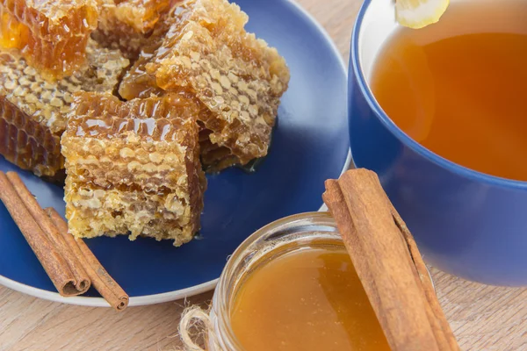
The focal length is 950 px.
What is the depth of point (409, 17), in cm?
34.2
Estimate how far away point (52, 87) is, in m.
0.378
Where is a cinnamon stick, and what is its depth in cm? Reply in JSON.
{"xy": [91, 266], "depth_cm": 35.0}
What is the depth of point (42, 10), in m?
0.365
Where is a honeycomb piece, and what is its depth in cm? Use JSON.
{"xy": [133, 167], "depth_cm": 34.8}
